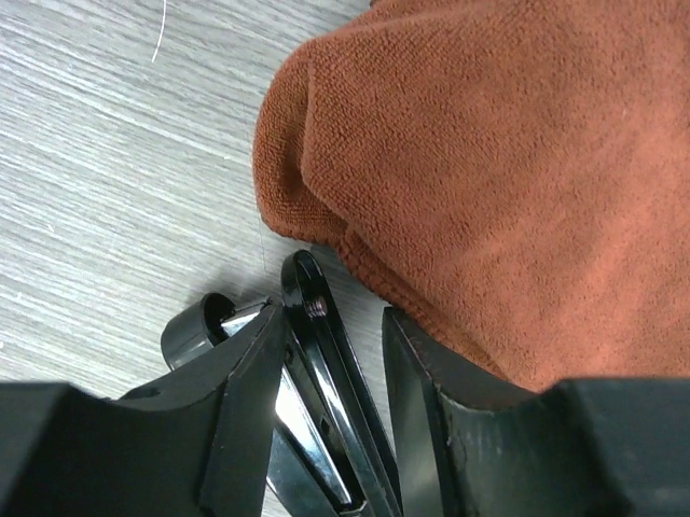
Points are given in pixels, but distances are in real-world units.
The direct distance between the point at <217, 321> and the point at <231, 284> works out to 2.2 cm.
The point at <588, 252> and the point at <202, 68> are 14.5 cm apart.
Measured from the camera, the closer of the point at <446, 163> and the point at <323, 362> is the point at <446, 163>.
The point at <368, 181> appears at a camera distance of 11.0 cm.
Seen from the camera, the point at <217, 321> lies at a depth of 15.6 cm.
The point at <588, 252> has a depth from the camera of 13.2 cm.
